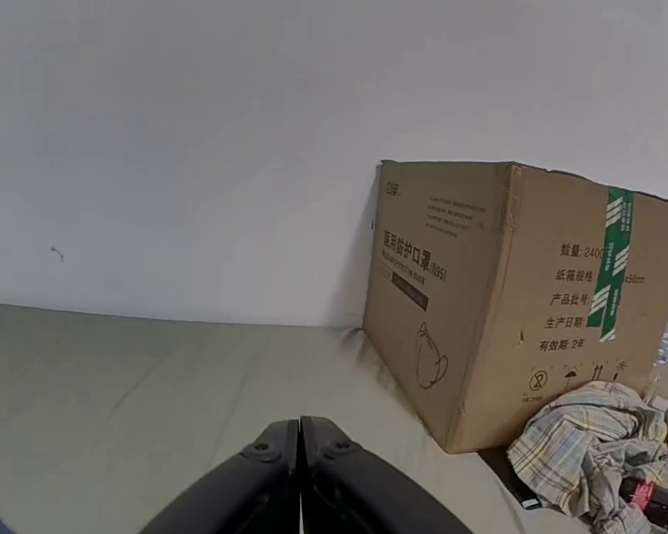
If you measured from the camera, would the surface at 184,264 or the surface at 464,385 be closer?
surface at 464,385

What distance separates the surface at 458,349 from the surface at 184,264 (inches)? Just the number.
30.3

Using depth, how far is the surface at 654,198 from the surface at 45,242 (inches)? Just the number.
59.4

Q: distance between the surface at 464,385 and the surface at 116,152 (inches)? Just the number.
39.9

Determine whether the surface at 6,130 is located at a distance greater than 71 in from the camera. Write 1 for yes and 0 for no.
0

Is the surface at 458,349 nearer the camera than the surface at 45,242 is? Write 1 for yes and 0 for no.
1

